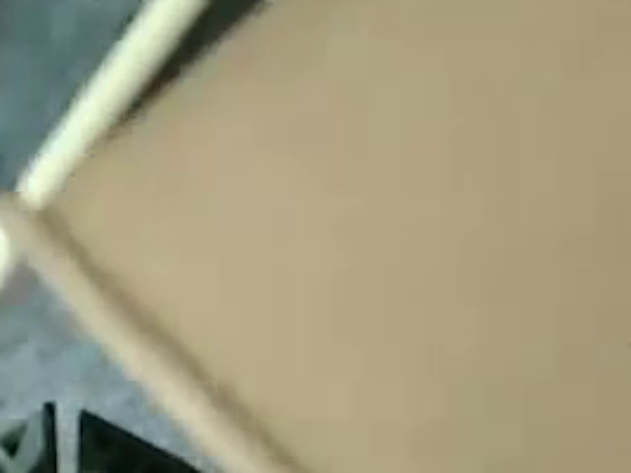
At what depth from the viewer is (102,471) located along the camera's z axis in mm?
116

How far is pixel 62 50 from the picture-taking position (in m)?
0.13

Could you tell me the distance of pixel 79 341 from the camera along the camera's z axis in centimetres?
14.6

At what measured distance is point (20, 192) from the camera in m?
0.14

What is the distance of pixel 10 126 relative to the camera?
13.1 centimetres
